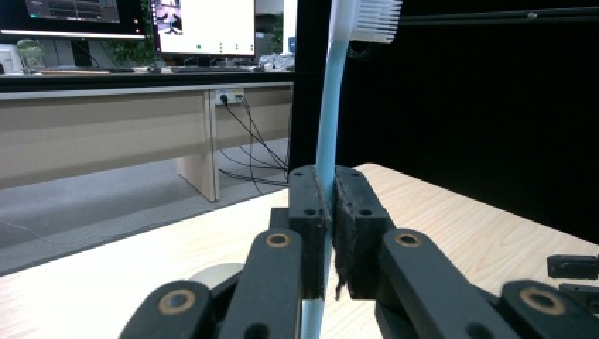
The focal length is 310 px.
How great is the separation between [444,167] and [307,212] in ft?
4.125

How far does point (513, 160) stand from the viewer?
1014 mm

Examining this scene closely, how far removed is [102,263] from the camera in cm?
39.3

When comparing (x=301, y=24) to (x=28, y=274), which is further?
(x=301, y=24)

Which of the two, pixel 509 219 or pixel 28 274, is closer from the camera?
pixel 28 274

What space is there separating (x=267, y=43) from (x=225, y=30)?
193.6cm

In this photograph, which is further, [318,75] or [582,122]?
[318,75]

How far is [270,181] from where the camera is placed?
6.929 ft

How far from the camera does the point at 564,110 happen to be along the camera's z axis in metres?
0.890

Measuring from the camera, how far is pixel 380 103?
1369mm

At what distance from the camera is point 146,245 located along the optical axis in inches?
17.04

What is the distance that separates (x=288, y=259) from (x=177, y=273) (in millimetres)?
369

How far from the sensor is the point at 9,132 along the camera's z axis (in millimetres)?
1229

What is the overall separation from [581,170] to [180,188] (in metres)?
2.010

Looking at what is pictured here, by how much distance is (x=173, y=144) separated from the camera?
163.0cm

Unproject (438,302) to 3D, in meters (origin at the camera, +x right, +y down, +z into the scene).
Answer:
(0.024, 0.023, 0.053)

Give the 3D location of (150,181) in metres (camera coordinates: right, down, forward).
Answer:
(-1.045, 0.083, 2.141)
